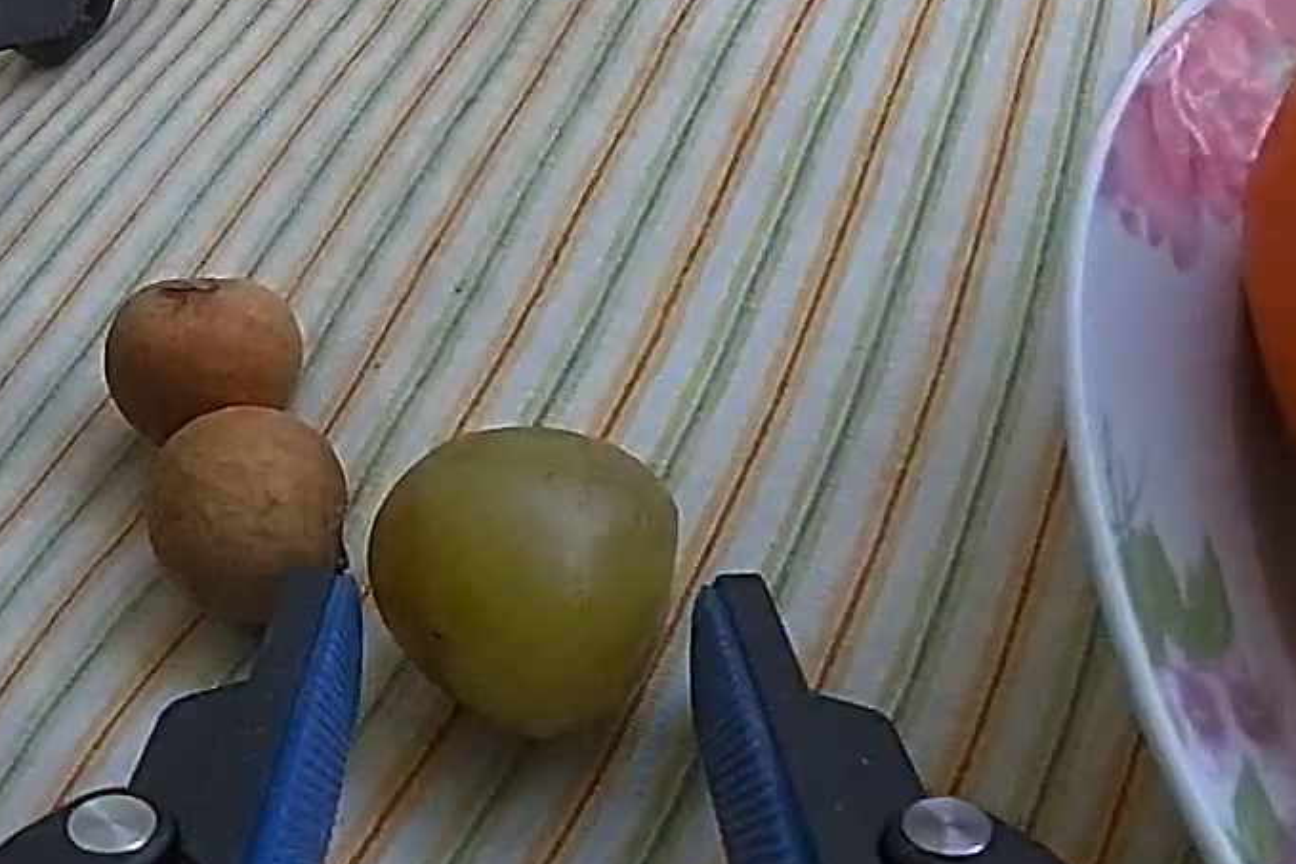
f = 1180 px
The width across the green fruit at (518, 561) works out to 3.2 cm.
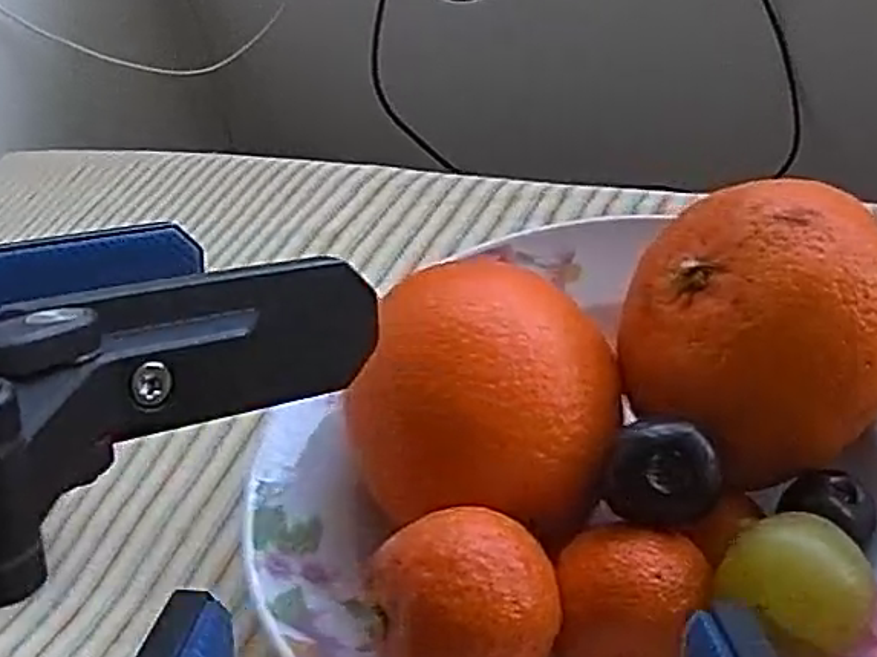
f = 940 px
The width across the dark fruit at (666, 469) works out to 2.3 cm.
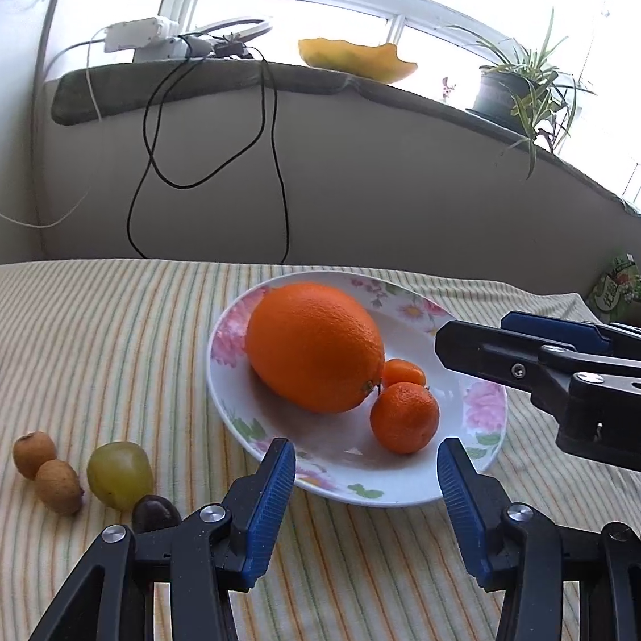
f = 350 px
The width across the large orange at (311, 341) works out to 7.2 cm.
